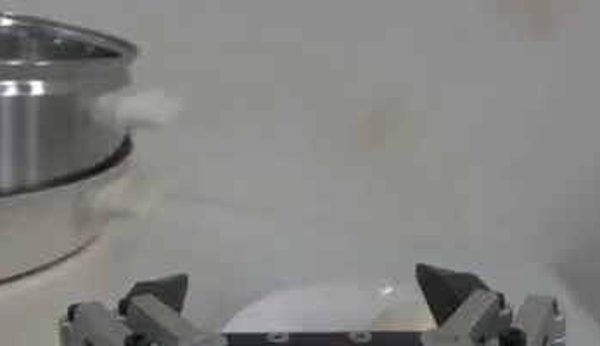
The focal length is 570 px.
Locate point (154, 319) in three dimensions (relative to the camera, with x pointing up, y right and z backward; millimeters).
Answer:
(-42, -42, -164)

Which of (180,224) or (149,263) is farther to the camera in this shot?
(180,224)

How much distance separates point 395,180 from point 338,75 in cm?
14.9

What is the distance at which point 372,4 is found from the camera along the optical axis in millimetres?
655

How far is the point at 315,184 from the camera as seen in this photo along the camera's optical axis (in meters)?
0.72

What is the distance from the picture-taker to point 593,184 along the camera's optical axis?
2.334 feet

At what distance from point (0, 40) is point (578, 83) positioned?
61.7cm

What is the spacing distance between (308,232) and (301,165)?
0.09m

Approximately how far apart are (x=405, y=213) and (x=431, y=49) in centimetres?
20.5

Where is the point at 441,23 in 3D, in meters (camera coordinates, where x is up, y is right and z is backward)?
(0.173, 0.164, -0.659)

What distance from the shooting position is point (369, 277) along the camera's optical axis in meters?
0.69

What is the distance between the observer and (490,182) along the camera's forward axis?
0.71 m

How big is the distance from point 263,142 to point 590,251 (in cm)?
43.9

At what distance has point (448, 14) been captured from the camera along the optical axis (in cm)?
65.6

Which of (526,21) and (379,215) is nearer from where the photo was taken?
(526,21)

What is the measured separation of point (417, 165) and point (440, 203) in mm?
58

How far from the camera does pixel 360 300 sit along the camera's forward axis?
55.6cm

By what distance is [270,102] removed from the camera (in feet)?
2.27

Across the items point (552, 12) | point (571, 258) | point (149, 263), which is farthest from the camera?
point (571, 258)

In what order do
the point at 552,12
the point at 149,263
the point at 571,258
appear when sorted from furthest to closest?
the point at 571,258
the point at 552,12
the point at 149,263

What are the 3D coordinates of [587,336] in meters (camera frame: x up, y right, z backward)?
(-0.182, 0.320, -0.652)

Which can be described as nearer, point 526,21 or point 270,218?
point 526,21

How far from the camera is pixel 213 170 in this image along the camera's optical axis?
71.3 cm
